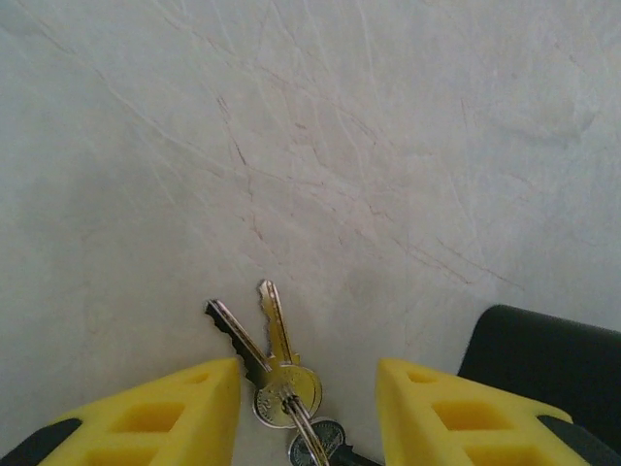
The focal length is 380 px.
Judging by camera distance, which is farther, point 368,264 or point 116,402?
point 368,264

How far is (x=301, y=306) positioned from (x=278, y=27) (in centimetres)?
7.2

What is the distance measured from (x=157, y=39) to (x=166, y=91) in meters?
0.011

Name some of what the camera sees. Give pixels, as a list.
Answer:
- ring (305, 425)

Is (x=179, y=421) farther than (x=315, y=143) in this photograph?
No

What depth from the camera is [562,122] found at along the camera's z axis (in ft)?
0.480

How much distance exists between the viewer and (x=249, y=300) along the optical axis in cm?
9.6

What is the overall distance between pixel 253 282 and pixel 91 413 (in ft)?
0.143

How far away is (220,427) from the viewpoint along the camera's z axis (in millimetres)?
76

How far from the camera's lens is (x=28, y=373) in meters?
0.077

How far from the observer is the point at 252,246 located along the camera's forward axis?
96 millimetres

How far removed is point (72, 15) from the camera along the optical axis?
7.7 centimetres

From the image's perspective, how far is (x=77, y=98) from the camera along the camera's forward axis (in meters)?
0.078

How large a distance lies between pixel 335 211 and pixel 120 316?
0.059 m

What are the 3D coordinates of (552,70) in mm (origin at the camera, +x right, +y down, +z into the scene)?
(94, -62, 143)

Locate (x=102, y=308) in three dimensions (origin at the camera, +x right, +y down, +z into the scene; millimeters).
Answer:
(-44, 16, 82)

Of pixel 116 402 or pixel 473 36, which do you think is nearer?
pixel 116 402

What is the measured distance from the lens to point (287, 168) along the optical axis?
9.9 centimetres
